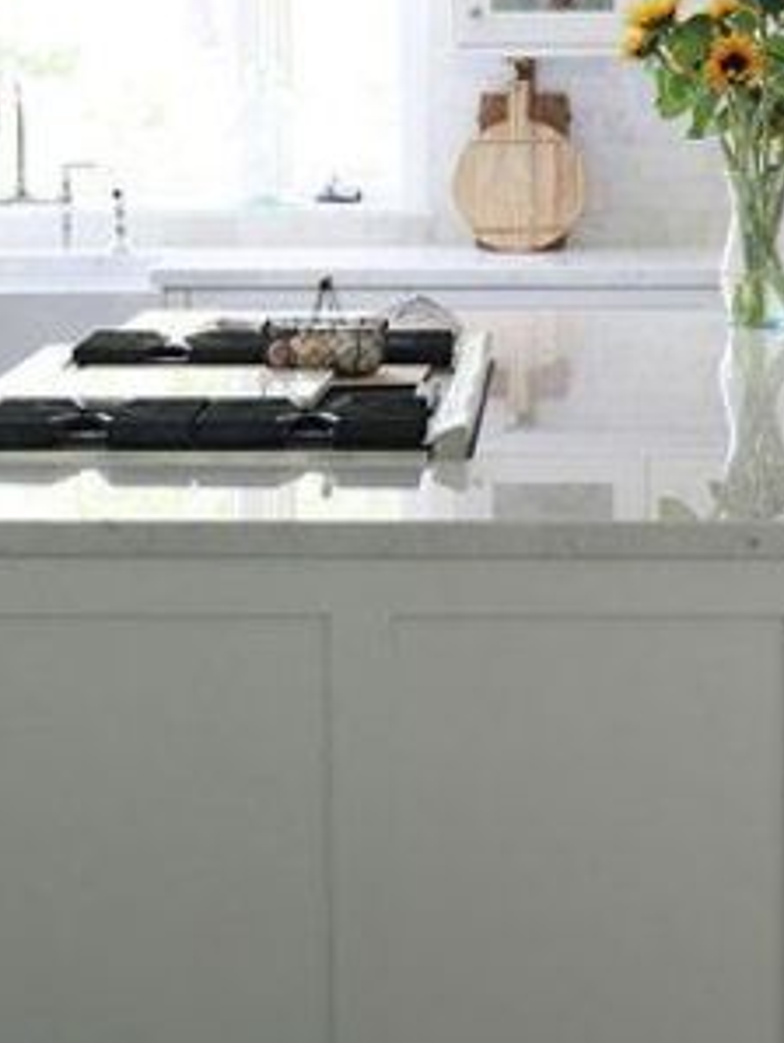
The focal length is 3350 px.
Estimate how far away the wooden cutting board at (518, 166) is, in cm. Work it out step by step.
Endpoints: (516, 76), (516, 255)
Real size ≈ 41.1 cm
Size in pixels = 255 - 76 = 179 px
Depth = focal length · real size / size in pixels = 3350 · 41.1 / 179 = 769.2 cm
